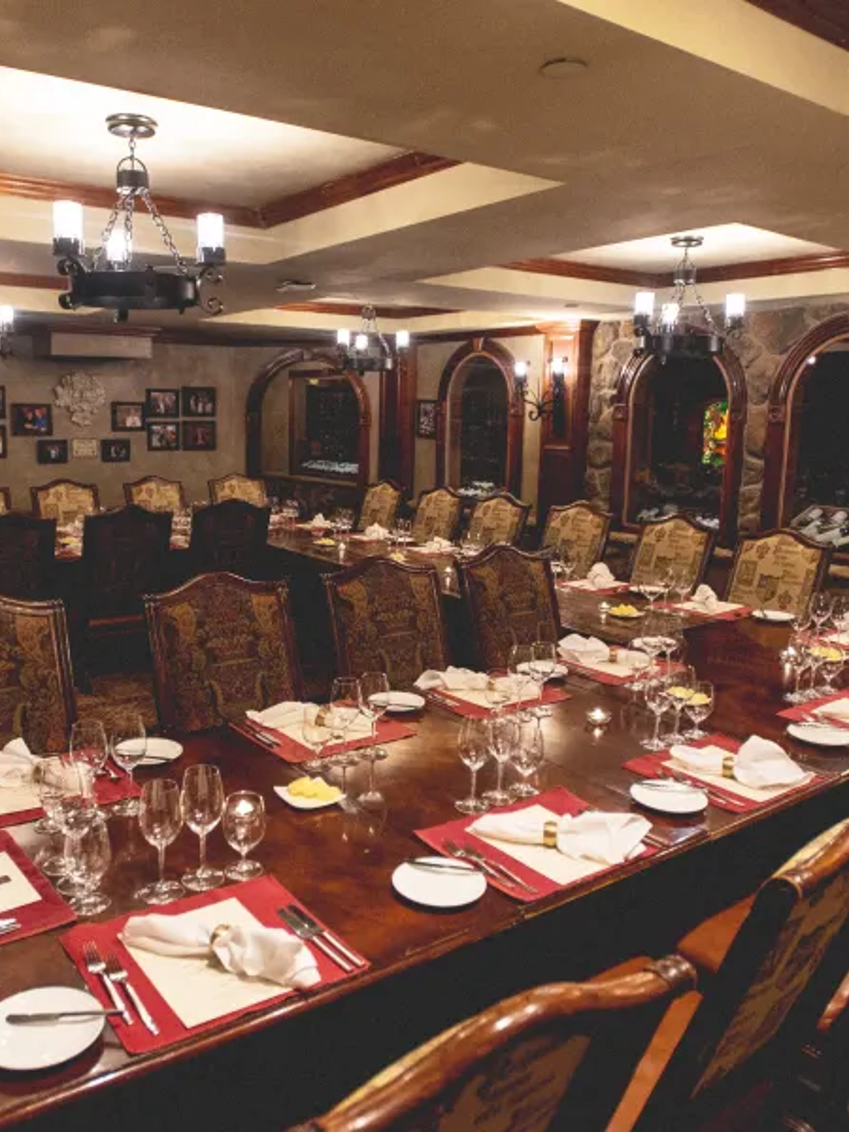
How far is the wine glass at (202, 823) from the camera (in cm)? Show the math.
Endpoints: (202, 763), (202, 892)
True span: about 24.6 cm
Span in pixels = 892 - 763 = 129 px
Focal length: about 950 px
Depth = focal length * true span / span in pixels = 950 * 24.6 / 129 = 181.2 cm
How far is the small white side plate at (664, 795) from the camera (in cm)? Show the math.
Endpoints: (628, 790), (708, 803)
True span: about 18.6 cm
Span in pixels = sqrt((708 - 628)^2 + (803 - 790)^2) = 81 px
Depth = focal length * true span / span in pixels = 950 * 18.6 / 81 = 218.1 cm
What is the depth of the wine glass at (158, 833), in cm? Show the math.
Endpoints: (159, 778), (158, 904)
True span: about 23.3 cm
Span in pixels = sqrt((159 - 158)^2 + (904 - 778)^2) = 126 px
Depth = focal length * true span / span in pixels = 950 * 23.3 / 126 = 175.7 cm
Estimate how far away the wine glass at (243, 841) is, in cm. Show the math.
Endpoints: (243, 790), (243, 882)
True span: about 17.6 cm
Span in pixels = 882 - 790 = 92 px
Depth = focal length * true span / span in pixels = 950 * 17.6 / 92 = 181.7 cm
